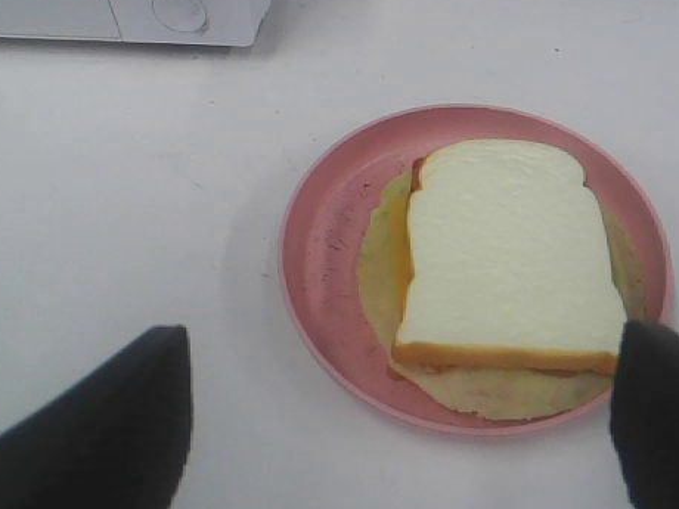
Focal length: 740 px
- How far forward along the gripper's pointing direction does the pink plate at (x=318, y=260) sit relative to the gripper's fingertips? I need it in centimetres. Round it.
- About 27 cm along the axis.
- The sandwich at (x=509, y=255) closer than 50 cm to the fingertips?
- Yep.
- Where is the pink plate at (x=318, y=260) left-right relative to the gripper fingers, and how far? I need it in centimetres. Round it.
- It comes to 4 cm left.
